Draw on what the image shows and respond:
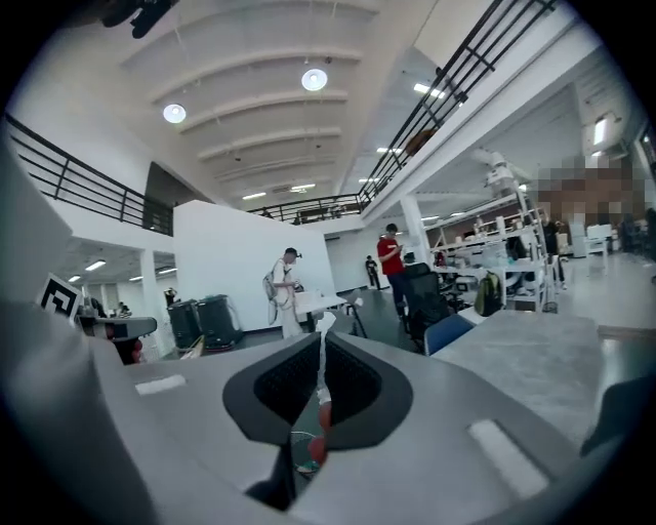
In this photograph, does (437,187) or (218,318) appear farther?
(437,187)

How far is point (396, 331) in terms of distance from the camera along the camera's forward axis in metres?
2.21

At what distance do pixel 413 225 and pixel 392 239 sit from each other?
2.573 feet

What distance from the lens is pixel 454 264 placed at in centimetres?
210.2

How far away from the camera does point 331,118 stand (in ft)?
13.72

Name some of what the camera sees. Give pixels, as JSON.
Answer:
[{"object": "white scrap", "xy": [323, 323]}]

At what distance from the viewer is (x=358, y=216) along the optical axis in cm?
509.9

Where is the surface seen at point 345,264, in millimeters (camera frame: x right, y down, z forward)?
(722, 174, 5886)

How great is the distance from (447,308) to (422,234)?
1842 mm

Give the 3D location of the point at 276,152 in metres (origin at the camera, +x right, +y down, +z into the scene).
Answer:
(-1.963, -4.158, 5.202)

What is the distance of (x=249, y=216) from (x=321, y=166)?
486.3cm

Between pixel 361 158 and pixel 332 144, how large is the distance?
4.587 feet

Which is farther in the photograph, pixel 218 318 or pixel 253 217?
pixel 253 217

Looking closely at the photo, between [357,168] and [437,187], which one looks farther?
[357,168]

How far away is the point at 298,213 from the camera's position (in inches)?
207.74

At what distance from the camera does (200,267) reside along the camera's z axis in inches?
121.39

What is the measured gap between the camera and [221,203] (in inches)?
241.05

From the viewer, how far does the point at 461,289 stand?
202.8 centimetres
